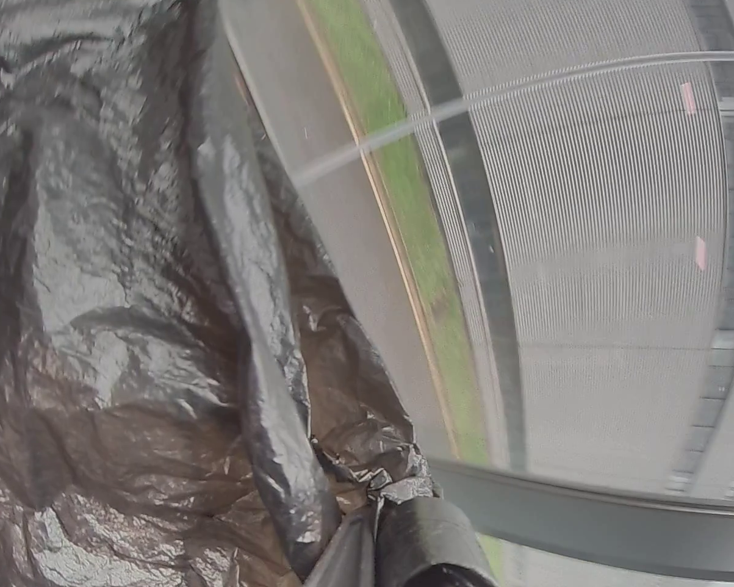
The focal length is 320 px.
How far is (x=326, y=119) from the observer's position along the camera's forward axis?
1.898 feet

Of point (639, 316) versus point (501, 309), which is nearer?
point (639, 316)

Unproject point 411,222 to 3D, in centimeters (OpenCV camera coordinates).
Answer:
(8.2, -13.2, 58.6)

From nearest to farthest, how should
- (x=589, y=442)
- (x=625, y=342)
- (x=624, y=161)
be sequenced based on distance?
(x=624, y=161) < (x=625, y=342) < (x=589, y=442)

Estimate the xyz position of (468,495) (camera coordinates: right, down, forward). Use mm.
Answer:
(275, 535, 714)

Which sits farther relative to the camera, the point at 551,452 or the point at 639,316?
the point at 551,452

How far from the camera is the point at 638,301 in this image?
0.41 meters

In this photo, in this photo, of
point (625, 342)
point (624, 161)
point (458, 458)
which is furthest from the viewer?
point (458, 458)

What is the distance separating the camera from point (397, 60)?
46.4cm

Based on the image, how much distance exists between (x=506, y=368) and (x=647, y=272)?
12.68 inches

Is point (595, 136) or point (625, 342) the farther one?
point (625, 342)

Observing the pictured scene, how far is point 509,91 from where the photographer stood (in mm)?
401

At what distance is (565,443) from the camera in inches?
23.12

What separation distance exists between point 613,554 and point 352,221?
3.020ft

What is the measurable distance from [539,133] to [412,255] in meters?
0.31

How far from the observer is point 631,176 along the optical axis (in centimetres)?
35.4

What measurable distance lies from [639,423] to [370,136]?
0.75 meters

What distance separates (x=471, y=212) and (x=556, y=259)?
15.9 cm

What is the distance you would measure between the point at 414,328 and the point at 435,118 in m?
0.42

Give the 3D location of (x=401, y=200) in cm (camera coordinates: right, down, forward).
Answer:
(6.2, -17.1, 57.7)

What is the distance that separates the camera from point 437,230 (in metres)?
0.56

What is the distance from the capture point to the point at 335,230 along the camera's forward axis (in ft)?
2.25

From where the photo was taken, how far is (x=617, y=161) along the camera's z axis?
14.09 inches
